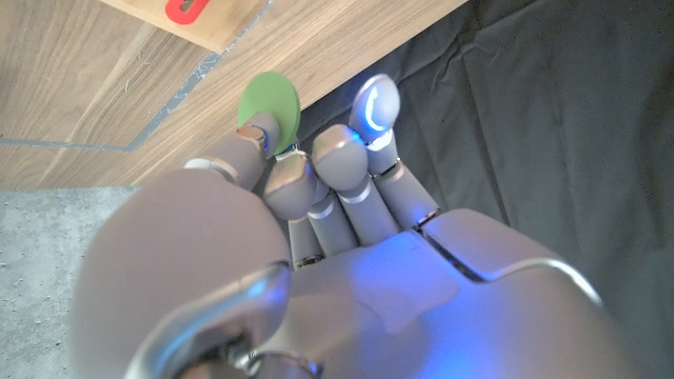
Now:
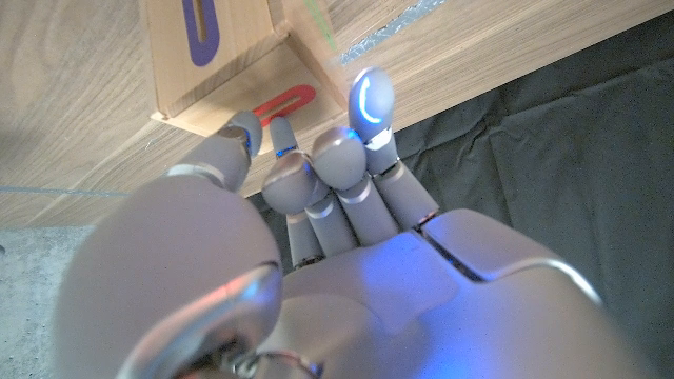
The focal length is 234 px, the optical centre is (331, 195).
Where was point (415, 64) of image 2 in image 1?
out of view
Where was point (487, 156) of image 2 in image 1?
[460, 76]
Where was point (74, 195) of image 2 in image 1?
[72, 148]
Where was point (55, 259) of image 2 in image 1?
[70, 216]
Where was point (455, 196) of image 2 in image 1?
[431, 121]
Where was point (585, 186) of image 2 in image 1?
[554, 92]
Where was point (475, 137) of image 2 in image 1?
[449, 58]
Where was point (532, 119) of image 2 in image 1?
[504, 30]
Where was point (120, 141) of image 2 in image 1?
[99, 81]
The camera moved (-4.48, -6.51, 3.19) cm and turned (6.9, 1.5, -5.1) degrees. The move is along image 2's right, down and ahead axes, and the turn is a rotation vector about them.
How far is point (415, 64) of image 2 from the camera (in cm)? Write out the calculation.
In image 1: out of view, so can't triangulate
Depth by eye: about 29.0 cm
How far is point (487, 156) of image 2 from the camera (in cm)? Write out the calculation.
In image 1: (460, 76)
Lens distortion: small, but non-square pixels can throw off triangulation
Depth by eye: about 45.6 cm
